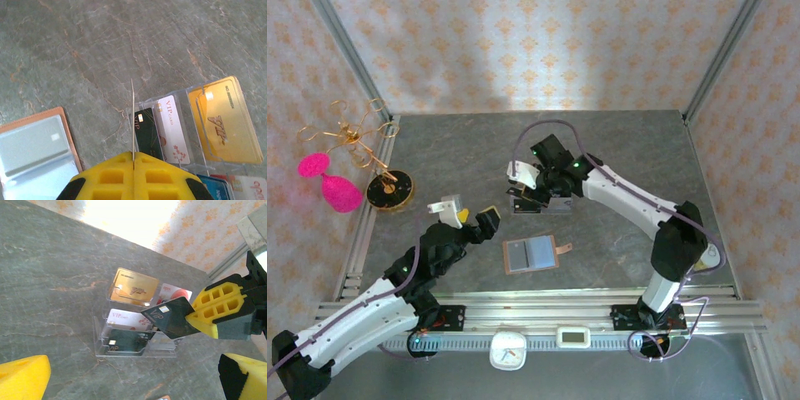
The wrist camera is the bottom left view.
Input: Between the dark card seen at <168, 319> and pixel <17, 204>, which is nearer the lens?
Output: The dark card seen at <168, 319>.
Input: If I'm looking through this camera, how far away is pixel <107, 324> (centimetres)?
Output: Approximately 29.2 centimetres.
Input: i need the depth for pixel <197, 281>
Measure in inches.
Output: Approximately 29.9 inches.
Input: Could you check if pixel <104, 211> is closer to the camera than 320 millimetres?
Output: No.
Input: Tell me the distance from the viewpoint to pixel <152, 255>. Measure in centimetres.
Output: Approximately 68.4 centimetres.
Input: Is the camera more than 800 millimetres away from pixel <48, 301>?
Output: No.
